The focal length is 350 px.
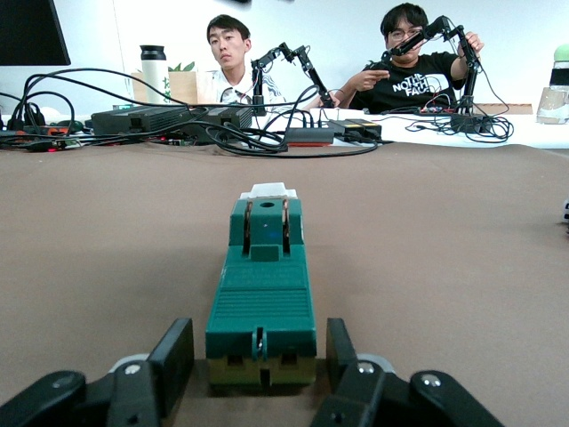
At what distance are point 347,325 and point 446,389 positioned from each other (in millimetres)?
79

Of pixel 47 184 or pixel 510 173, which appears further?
pixel 510 173

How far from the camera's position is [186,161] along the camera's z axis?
1.719 ft

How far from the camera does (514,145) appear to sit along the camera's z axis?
0.638 m

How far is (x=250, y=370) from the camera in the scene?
0.451 ft

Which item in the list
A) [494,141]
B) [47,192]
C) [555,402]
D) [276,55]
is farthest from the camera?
[276,55]

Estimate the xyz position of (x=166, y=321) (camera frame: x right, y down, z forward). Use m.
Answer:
(-0.063, 0.054, 0.180)

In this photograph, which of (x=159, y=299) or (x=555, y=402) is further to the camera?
(x=159, y=299)

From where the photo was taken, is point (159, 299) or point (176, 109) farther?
point (176, 109)

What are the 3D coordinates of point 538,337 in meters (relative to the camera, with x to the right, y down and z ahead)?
(0.123, 0.058, 0.167)

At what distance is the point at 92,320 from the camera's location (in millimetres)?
181

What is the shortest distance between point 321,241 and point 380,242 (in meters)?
0.045

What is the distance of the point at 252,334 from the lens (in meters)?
0.130

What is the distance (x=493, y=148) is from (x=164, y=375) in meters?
0.667

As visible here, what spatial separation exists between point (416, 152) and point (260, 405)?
53.5 centimetres

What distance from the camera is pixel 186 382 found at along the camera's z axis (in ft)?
0.473

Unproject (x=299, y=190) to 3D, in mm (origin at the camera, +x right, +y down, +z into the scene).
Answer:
(14, -30, 389)

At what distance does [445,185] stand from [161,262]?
0.328m

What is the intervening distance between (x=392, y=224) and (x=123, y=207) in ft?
0.842

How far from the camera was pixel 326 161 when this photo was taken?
0.521m

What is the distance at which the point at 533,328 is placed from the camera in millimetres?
172

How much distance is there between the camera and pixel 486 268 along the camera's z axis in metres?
0.227

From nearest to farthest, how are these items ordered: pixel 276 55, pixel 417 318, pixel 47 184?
1. pixel 417 318
2. pixel 47 184
3. pixel 276 55
